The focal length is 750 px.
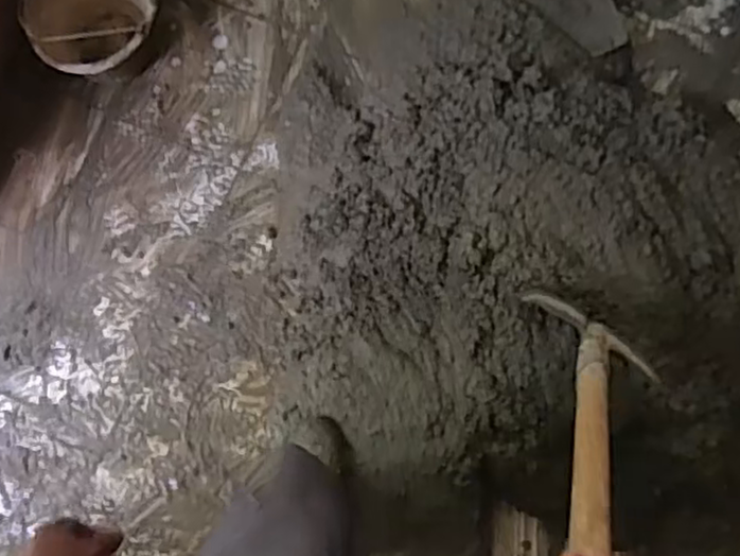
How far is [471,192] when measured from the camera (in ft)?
4.358

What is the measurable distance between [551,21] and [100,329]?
102.9 cm

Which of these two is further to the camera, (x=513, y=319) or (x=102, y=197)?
(x=102, y=197)

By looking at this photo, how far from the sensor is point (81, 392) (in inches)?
53.74

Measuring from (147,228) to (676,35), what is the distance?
1.061 metres

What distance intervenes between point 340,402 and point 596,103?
681 mm

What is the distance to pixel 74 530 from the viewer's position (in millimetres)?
643

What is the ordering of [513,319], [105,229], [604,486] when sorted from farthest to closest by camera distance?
[105,229] > [513,319] > [604,486]

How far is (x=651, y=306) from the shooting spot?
1268mm

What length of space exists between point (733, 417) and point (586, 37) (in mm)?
728

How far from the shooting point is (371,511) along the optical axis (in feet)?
4.285

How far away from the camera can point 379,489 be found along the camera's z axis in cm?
130.0

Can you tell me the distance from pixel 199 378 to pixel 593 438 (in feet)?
2.564

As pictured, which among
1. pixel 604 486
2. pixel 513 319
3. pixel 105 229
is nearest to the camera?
pixel 604 486

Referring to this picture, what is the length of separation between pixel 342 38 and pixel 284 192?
32.5cm

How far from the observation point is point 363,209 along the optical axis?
1337 millimetres

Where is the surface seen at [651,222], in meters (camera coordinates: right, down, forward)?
(0.456, -0.088, 1.306)

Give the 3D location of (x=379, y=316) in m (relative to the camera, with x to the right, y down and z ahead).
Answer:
(0.014, 0.070, 1.346)

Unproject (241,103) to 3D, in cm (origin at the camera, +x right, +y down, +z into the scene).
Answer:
(-25.3, -33.8, 146.6)

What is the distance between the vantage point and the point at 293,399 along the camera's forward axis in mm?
1355

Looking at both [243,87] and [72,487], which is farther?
[243,87]

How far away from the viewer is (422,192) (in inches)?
52.82

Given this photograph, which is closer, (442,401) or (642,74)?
(442,401)
